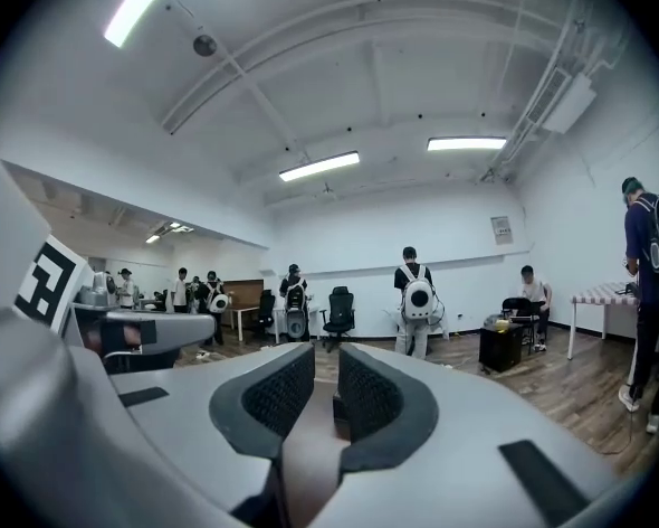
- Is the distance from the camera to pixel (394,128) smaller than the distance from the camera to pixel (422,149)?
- yes
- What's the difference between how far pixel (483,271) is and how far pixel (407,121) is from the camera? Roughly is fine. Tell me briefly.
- 0.8m behind.
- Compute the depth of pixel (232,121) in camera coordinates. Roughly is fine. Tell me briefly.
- Depth: 2.0m.
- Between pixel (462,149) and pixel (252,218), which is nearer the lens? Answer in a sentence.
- Pixel (462,149) is closest.
